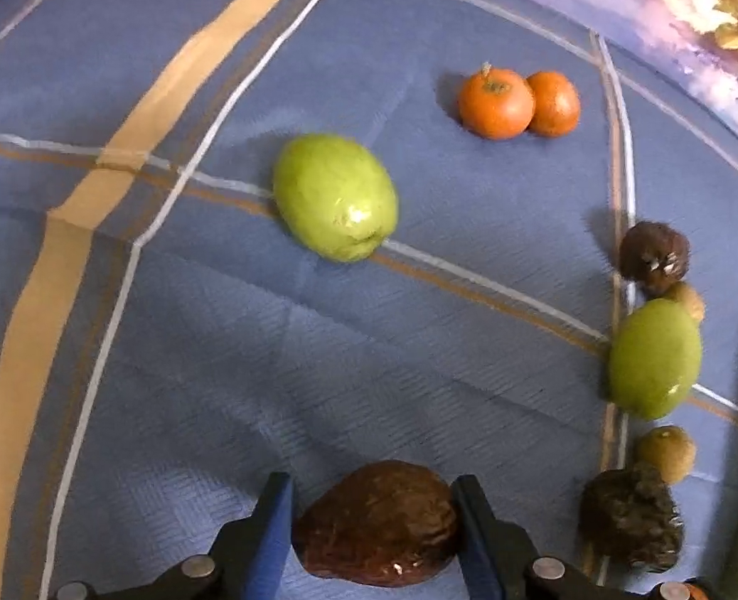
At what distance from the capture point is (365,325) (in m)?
0.142

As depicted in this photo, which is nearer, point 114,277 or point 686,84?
point 114,277

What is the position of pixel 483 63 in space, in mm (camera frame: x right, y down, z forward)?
(63, -135, 214)

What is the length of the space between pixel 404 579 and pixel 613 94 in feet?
0.984

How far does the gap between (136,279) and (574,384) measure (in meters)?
0.162

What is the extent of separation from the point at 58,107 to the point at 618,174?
286mm

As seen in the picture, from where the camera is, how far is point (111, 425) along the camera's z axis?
0.114 m

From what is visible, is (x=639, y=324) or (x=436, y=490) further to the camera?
(x=639, y=324)

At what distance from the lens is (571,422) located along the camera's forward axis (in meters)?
0.143

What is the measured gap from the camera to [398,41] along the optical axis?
0.208 metres

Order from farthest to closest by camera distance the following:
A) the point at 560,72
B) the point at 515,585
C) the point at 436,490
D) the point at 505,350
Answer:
the point at 560,72, the point at 505,350, the point at 436,490, the point at 515,585

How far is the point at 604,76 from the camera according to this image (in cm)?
24.6

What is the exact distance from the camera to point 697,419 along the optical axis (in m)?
0.156

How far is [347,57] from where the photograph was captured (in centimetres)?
19.4

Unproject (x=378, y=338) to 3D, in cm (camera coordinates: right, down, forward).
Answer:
(0.3, 1.3, 14.1)

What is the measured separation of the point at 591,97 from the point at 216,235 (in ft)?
0.762

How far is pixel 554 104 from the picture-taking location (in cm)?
18.1

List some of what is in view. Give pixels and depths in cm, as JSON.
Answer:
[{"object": "dark brown wrinkled fruit", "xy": [377, 525], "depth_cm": 9.1}, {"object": "blue checked tablecloth", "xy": [146, 402], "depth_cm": 11.9}]
